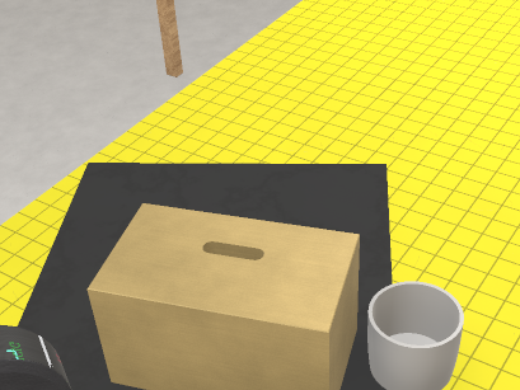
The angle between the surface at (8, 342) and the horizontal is 29 deg.
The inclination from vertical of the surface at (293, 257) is 90 deg.
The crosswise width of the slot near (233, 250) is 1 cm.
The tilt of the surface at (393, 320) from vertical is 3 deg.
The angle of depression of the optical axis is 37 deg.
